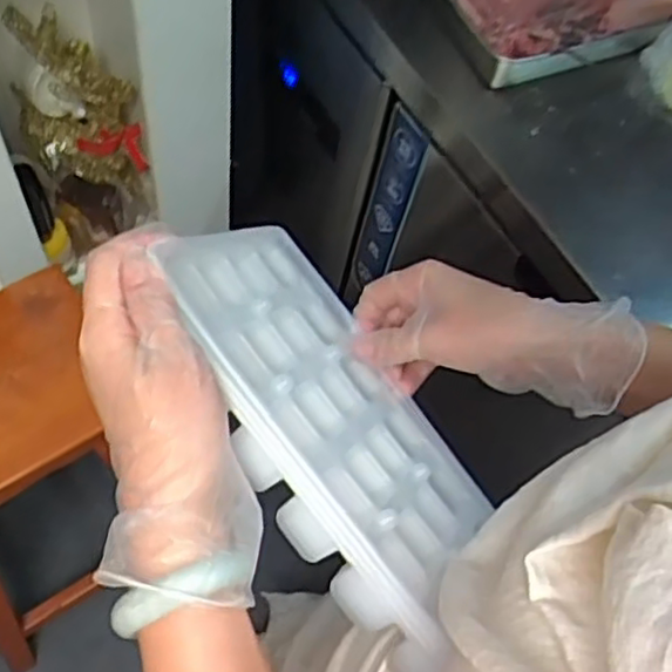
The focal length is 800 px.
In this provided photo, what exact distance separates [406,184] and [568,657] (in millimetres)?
825

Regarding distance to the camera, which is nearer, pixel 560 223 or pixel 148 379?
pixel 148 379

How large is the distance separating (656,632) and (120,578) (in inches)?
7.71

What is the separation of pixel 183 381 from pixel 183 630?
0.099 metres

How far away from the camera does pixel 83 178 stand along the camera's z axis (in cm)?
117.6

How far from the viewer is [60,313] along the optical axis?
944mm

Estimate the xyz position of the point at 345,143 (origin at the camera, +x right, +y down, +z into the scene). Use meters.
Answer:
(0.011, -0.267, 1.139)

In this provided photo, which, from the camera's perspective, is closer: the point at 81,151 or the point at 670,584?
the point at 670,584

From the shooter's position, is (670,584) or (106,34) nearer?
(670,584)

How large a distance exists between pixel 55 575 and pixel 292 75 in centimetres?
97.9

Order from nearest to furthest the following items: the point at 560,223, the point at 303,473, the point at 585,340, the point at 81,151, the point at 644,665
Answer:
the point at 644,665
the point at 303,473
the point at 585,340
the point at 560,223
the point at 81,151

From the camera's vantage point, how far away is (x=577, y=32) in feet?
3.027

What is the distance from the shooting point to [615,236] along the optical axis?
834mm

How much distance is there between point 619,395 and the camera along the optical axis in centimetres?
43.9

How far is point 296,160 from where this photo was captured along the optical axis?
4.352 ft

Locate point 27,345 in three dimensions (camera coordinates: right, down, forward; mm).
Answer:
(-360, 11, 917)

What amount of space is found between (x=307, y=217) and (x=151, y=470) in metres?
1.058

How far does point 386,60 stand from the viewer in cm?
93.5

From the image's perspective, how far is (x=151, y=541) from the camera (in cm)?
30.8

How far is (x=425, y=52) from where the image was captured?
0.917 metres

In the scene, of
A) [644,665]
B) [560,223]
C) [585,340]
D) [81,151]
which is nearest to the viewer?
[644,665]

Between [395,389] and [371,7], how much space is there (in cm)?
55.7

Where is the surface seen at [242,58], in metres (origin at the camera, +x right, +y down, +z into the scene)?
(-0.142, -0.413, 1.216)
